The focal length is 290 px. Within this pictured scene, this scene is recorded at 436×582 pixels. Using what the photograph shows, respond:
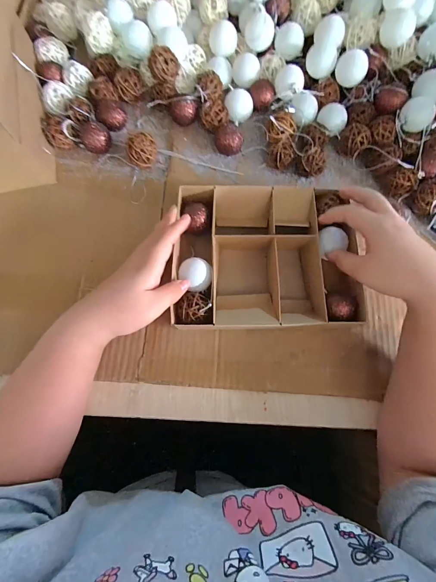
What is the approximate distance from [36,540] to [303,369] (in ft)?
0.876

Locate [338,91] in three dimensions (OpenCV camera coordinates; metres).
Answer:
(0.168, -0.277, 0.402)

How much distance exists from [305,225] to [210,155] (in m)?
0.164

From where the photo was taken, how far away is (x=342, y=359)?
0.332 meters

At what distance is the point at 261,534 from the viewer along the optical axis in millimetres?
256

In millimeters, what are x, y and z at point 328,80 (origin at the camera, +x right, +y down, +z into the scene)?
(150, -285, 393)

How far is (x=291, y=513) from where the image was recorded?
0.257 m

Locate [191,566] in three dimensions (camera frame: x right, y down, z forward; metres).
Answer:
(-0.019, 0.198, 0.209)

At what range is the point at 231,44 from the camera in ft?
1.311

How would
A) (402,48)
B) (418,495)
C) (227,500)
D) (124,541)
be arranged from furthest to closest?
(402,48) → (227,500) → (418,495) → (124,541)

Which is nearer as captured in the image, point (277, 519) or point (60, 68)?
point (277, 519)

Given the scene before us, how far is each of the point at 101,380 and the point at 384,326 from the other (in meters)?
0.331

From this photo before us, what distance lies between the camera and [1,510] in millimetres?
220

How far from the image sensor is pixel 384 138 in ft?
1.251

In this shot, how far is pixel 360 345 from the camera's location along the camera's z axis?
1.107 feet

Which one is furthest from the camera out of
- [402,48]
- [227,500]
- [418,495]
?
[402,48]

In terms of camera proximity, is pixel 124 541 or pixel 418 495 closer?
pixel 124 541

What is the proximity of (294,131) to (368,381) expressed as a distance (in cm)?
32.6

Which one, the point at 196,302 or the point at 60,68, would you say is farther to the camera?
the point at 60,68

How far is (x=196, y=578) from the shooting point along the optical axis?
0.665 ft

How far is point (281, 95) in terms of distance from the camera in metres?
0.389

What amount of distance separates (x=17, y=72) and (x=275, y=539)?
21.26 inches

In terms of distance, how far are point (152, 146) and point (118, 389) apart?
296 millimetres
